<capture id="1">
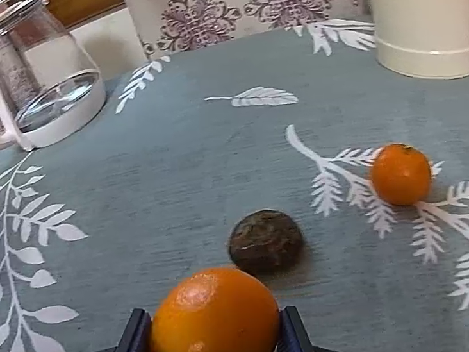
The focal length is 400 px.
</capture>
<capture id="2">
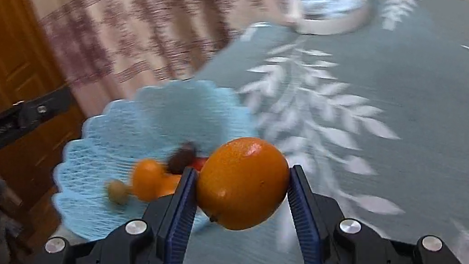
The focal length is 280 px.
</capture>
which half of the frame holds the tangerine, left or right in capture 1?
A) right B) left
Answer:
A
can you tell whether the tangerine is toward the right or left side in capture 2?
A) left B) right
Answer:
A
